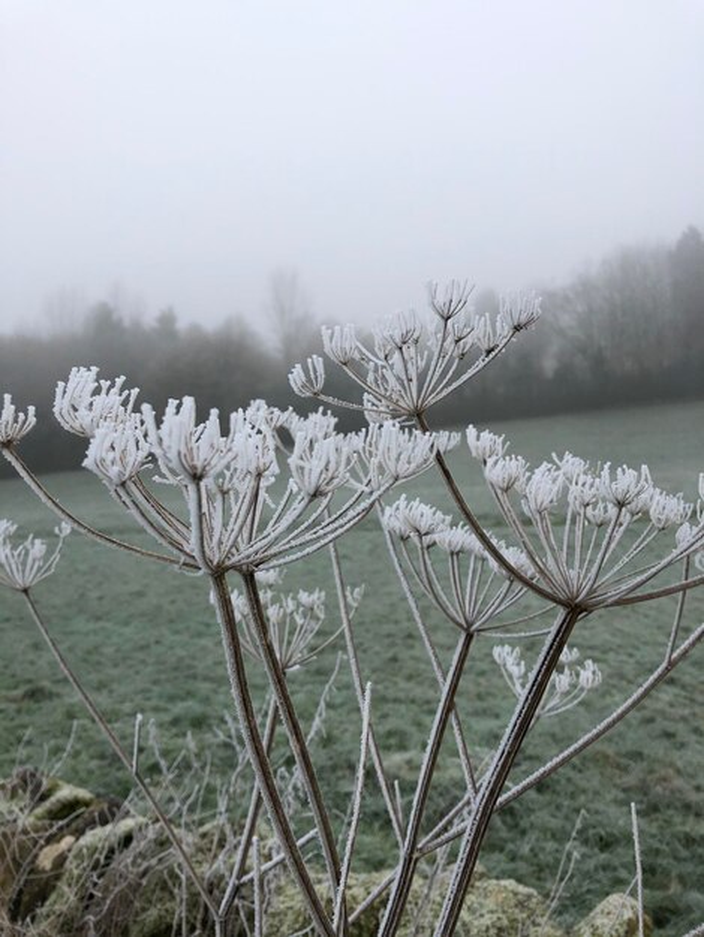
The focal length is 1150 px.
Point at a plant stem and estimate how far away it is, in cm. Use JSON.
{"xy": [292, 728], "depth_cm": 47.1}
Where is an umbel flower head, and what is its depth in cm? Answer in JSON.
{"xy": [237, 472], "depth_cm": 43.8}
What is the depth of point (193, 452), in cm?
38.4
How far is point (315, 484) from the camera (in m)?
0.409
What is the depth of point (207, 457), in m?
0.385
